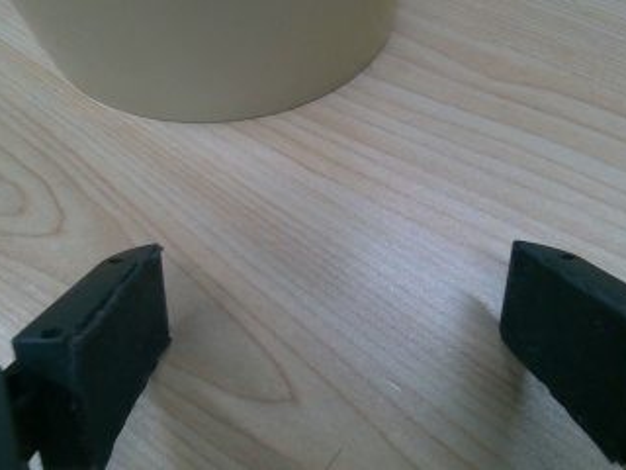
Along the camera's viewing axis, the surface at (112, 53) is 11 centimetres out.
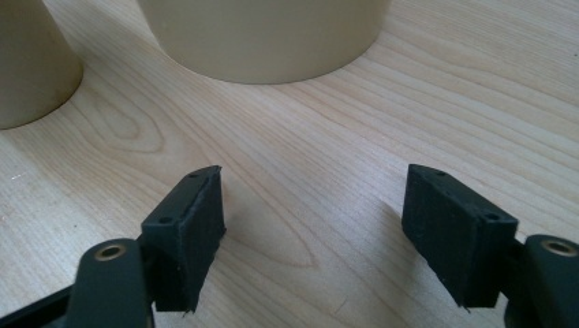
Along the camera's viewing axis, the surface at (112, 63) is 15 centimetres out.
